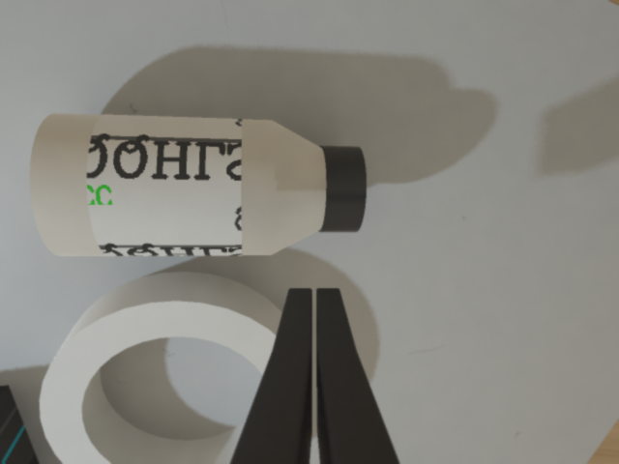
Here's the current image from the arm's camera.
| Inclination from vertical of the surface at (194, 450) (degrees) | 0 |
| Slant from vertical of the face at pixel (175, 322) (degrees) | 90 |
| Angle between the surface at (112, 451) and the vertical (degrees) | 0 |
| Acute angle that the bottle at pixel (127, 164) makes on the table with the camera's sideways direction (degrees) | 3 |
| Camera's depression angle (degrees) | 67 |
